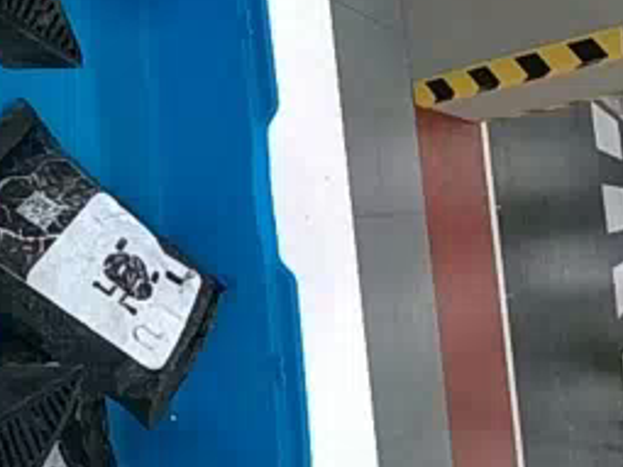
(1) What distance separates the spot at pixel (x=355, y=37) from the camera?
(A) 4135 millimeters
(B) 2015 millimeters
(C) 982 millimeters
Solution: B
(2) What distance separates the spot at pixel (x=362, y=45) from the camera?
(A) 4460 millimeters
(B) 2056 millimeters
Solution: B
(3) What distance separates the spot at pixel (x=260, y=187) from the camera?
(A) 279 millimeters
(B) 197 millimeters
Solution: A
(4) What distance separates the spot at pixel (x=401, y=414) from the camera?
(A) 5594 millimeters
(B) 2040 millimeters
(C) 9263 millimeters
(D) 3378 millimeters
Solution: B
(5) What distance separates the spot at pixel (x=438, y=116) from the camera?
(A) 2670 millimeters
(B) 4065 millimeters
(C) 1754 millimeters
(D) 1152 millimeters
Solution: A
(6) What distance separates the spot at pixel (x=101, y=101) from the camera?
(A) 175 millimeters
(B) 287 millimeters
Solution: B
